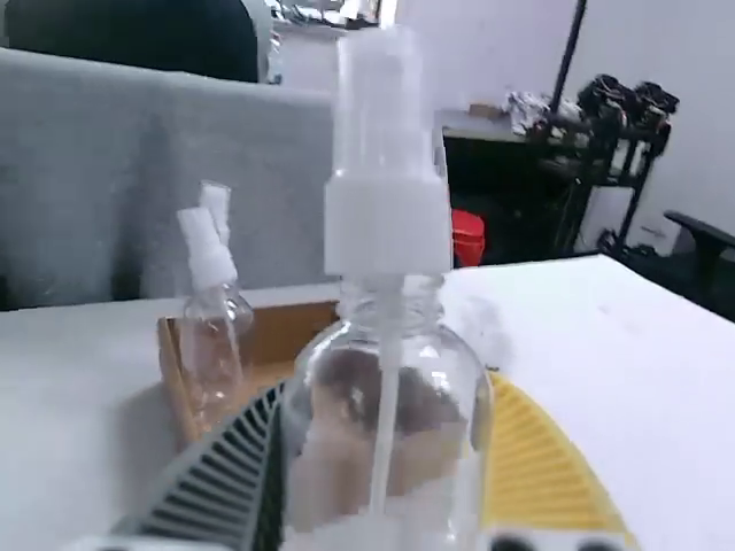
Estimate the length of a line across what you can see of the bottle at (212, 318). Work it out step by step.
Actual size ≈ 4.2 cm
Edges: (181, 318), (253, 318)
Apparent size = 253 − 181 = 72 px
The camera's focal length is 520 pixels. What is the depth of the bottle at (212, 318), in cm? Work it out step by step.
Depth = focal length × actual size ÷ apparent size = 520 × 4.2 ÷ 72 = 30.3 cm
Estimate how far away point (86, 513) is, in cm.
27.7
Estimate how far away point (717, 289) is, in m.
1.56
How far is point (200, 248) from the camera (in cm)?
27.2
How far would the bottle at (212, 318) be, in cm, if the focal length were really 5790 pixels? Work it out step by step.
Depth = focal length × actual size ÷ apparent size = 5790 × 4.2 ÷ 72 = 337.8 cm
